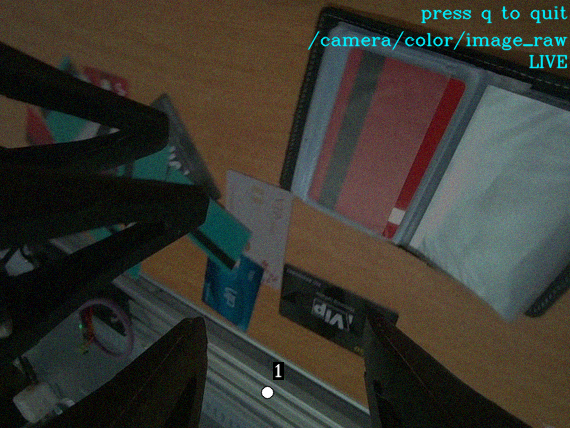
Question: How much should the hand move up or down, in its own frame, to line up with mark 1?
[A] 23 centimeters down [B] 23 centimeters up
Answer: [A]

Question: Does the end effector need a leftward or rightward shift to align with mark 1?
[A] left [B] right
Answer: [A]

